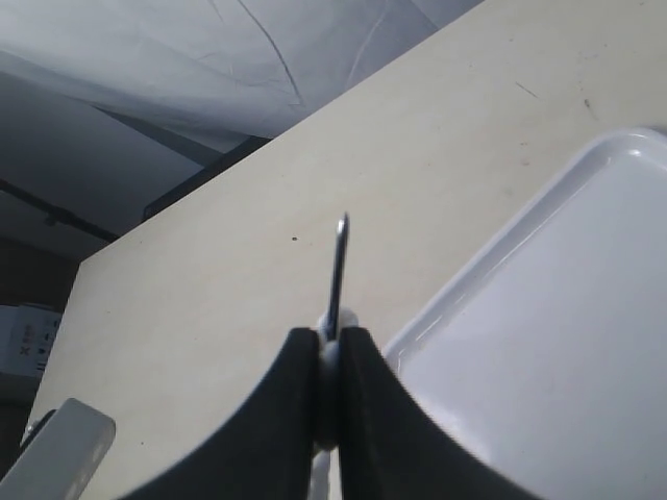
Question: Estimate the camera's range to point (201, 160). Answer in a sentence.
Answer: The depth of point (201, 160) is 132.0 cm.

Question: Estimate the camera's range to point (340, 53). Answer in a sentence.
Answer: The depth of point (340, 53) is 75.9 cm.

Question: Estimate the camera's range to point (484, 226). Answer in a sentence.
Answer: The depth of point (484, 226) is 40.2 cm.

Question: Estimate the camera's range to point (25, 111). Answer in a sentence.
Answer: The depth of point (25, 111) is 119.1 cm.

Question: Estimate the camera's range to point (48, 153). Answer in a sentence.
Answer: The depth of point (48, 153) is 133.7 cm.

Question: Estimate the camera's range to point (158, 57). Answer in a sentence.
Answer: The depth of point (158, 57) is 79.2 cm.

